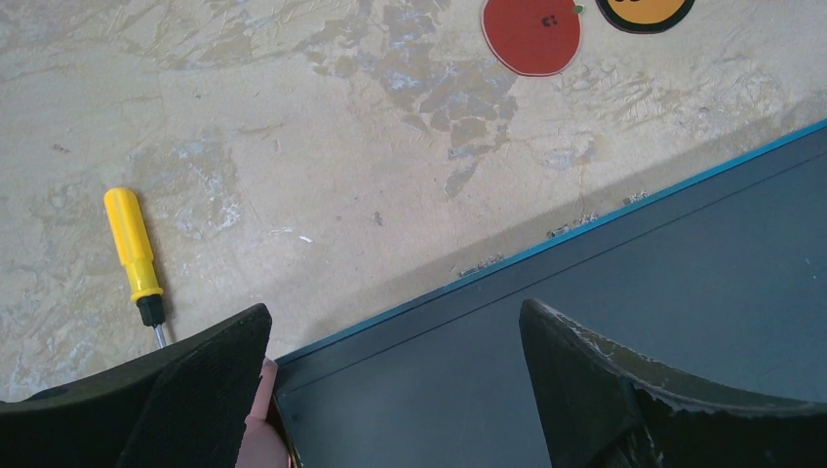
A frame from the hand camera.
How far laterally do the gripper fingers have to travel to be aligned with the yellow handle?
Answer:
left by 0.189 m
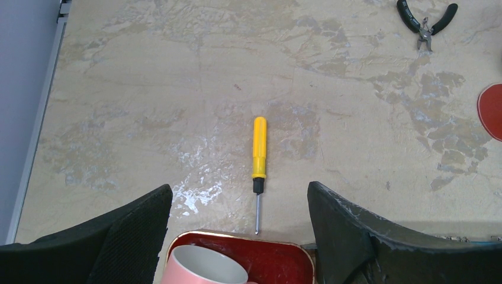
How far laterally do the gripper fingers have to travel to be aligned with the yellow screwdriver?
Answer:
right by 0.013 m
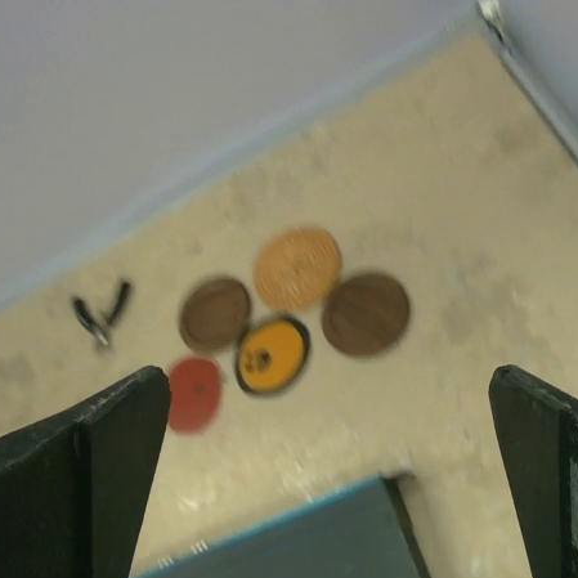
How far laterally do the gripper fingers have to travel to be aligned with the brown wood coaster seen at (367,309)?
Answer:
right by 0.034 m
